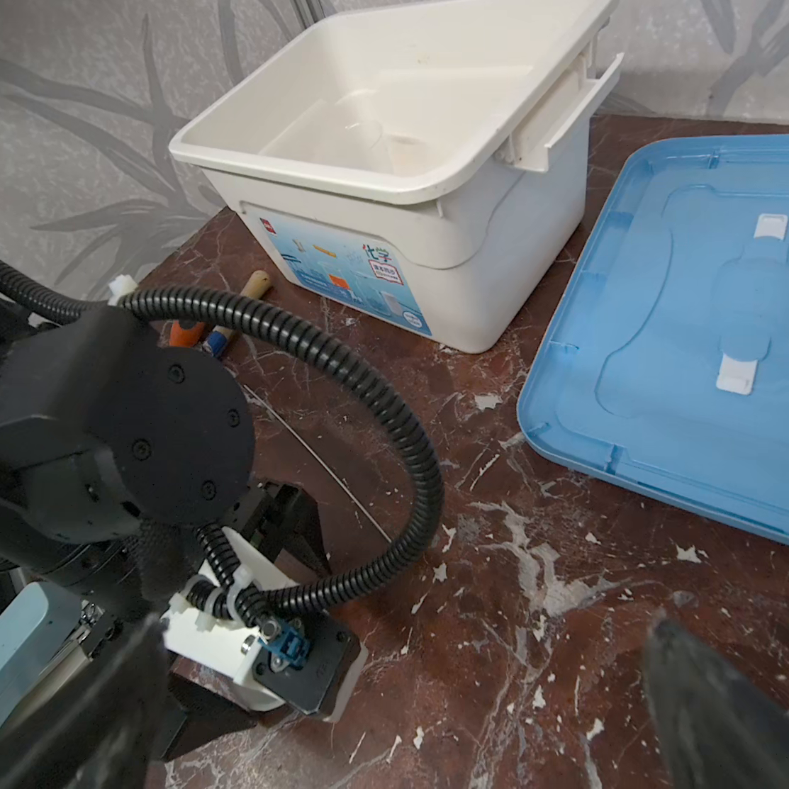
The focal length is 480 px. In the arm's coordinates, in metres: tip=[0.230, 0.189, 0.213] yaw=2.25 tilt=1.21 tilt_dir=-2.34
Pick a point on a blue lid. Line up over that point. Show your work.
Blue lid: pixel (782, 371)
Spot straight below the gripper: (527, 749)
Error right in the picture ≈ 0.194 m
Error up in the picture ≈ 0.172 m
Picture right, in the arm's axes = (cos(yaw), sin(yaw)) = (cos(2.25), sin(2.25)) = (-0.628, 0.778)
Picture up, in the arm's axes = (-sin(yaw), cos(yaw)) = (-0.778, -0.628)
Move = error right × picture right + error up × picture up = 0.194 × (-0.628, 0.778) + 0.172 × (-0.778, -0.628) = (-0.256, 0.043) m
Target = tip + move = (0.230, 0.189) + (-0.256, 0.043) = (-0.026, 0.232) m
Length of the move = √((-0.256)² + 0.043²) = 0.260 m
Already lined up (within 0.02 m)? 0.260 ≥ 0.02, so no
